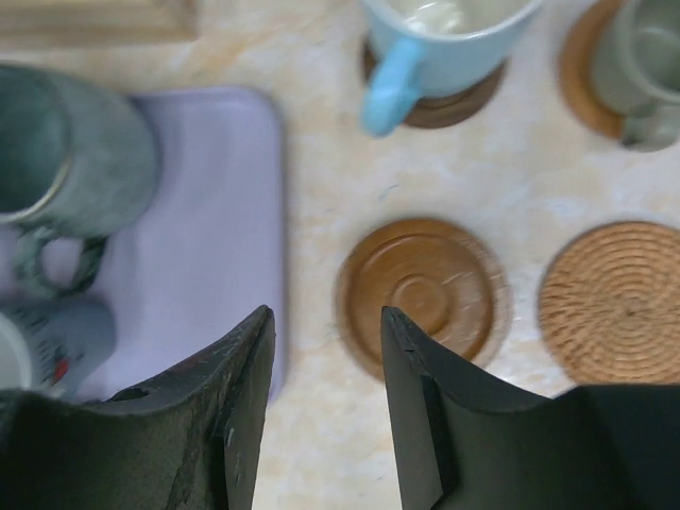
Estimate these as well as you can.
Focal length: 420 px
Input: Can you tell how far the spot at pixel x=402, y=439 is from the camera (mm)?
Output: 107 mm
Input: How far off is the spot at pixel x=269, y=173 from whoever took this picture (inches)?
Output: 10.9 in
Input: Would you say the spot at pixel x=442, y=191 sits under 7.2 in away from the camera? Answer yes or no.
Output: No
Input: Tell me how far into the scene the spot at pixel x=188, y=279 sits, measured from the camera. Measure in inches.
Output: 11.4 in
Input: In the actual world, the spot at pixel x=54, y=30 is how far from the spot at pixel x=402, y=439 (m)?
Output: 0.326 m
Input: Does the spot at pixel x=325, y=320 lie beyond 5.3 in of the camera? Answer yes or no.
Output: Yes
